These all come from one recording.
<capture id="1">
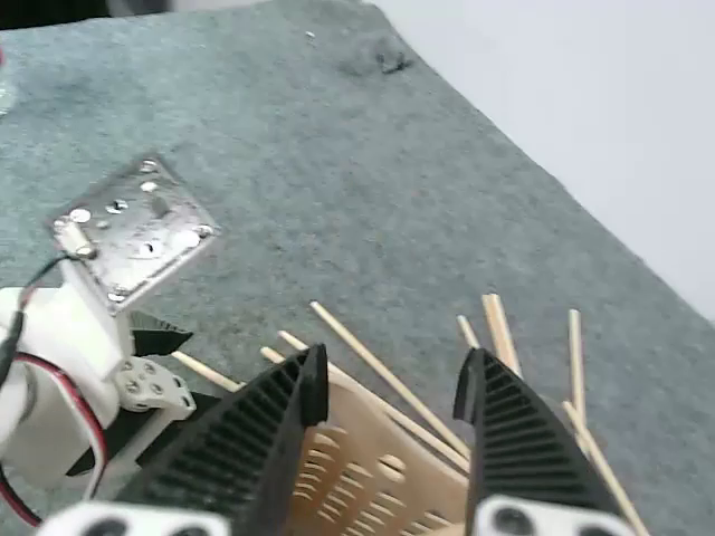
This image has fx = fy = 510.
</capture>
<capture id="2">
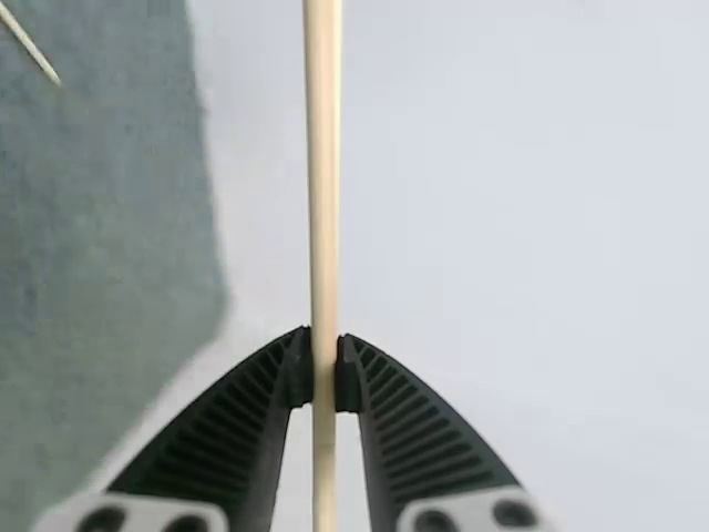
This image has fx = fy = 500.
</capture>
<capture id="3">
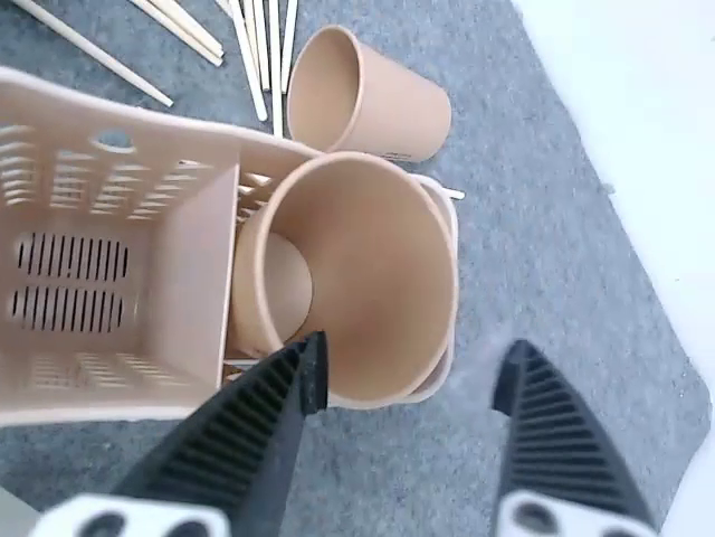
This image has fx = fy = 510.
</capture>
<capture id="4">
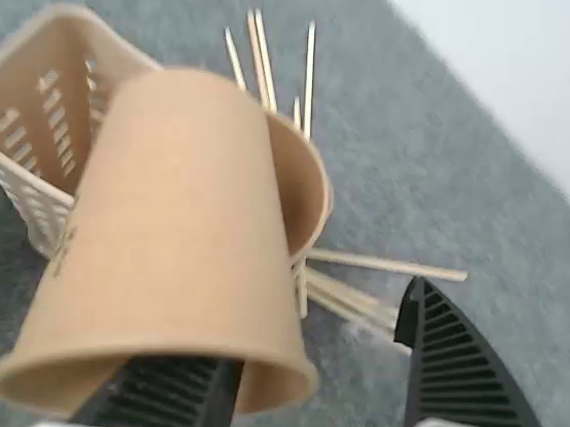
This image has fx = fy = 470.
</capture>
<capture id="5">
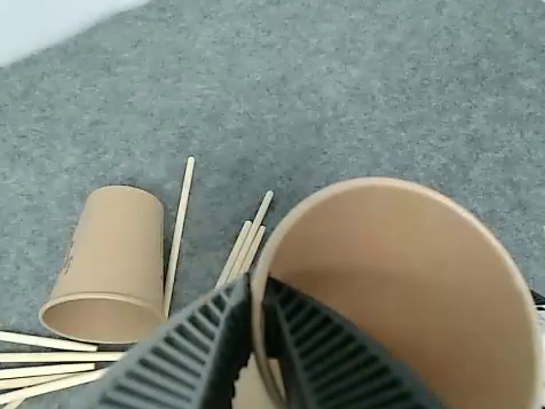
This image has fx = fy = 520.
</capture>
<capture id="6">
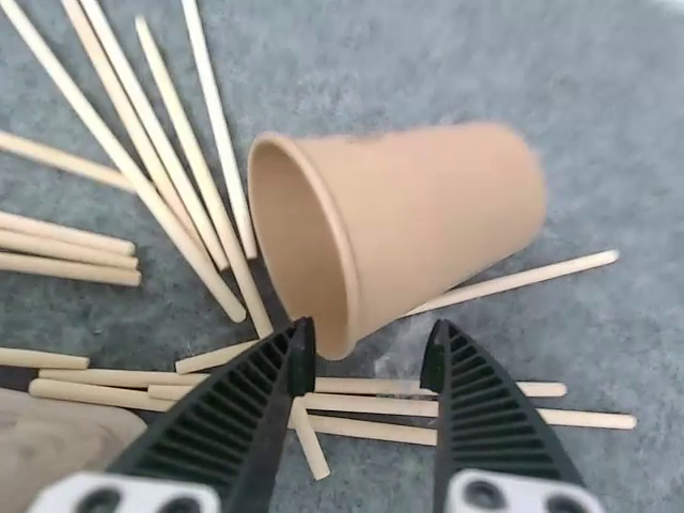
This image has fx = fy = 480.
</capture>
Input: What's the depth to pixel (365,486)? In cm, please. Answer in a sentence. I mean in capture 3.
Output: The distance from the camera to pixel (365,486) is 34.8 centimeters.
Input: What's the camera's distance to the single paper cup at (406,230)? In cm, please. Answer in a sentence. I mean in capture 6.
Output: The depth of the single paper cup at (406,230) is 13.9 centimeters.
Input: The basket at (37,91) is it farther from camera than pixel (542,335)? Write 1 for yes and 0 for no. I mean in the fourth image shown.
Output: 0
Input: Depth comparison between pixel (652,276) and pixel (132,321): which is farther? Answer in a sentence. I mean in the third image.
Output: Between pixel (132,321) and pixel (652,276), the one that lies farther from the camera is pixel (652,276).
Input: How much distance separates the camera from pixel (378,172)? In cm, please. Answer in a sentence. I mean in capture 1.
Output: Pixel (378,172) lies at roughly 47.9 centimeters from the camera.
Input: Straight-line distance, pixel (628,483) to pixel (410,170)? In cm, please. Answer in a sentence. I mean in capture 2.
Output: The distance of pixel (628,483) from pixel (410,170) is about 33.4 centimeters.
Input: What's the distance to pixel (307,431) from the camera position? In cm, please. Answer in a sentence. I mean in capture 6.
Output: Along the camera's viewing axis, pixel (307,431) is 17.4 centimeters out.
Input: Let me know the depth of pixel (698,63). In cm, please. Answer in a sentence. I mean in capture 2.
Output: From where the picture was taken, pixel (698,63) is about 37.5 centimeters away.
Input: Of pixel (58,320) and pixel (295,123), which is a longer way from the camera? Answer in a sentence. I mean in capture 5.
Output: Of the two, pixel (58,320) and pixel (295,123), the farther is pixel (295,123).
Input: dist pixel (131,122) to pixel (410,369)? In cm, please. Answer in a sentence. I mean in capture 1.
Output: The 3D distance between pixel (131,122) and pixel (410,369) comes to 33.1 centimeters.
